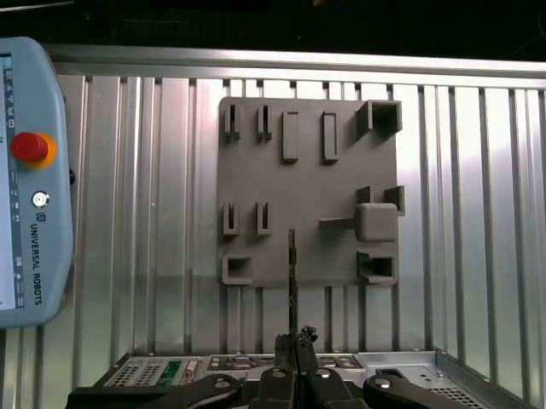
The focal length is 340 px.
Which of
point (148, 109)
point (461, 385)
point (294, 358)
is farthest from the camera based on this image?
point (148, 109)

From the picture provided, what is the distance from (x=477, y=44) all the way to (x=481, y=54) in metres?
0.040

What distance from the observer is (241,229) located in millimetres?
380

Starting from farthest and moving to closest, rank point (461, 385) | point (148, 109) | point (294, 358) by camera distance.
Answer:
point (148, 109) > point (461, 385) > point (294, 358)

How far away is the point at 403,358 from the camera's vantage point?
0.379 m

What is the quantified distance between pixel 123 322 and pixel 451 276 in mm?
382

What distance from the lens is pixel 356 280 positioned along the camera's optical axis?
38.7cm

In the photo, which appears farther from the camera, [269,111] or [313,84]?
[313,84]

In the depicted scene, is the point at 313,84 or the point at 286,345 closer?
the point at 286,345

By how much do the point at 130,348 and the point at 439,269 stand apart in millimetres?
365

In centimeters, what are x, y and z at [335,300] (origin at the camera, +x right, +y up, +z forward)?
(7.4, -10.5, 38.9)

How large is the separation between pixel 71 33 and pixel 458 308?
1.413 meters

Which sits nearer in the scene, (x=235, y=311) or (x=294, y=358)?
(x=294, y=358)

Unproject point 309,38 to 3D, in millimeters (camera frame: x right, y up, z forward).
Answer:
(138, 630, 1240)

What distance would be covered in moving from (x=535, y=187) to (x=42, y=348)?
0.607 meters

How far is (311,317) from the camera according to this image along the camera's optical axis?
386 millimetres

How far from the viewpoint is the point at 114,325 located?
1.216 ft

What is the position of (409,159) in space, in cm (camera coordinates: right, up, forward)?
(16.5, 6.0, 40.6)

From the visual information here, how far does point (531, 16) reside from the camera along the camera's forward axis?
131.7 centimetres

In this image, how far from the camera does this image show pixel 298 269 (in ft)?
1.251

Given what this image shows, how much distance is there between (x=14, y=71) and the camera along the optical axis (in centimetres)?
34.1

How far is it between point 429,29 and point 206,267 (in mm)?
1356

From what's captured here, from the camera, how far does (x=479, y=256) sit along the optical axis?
40.4 centimetres
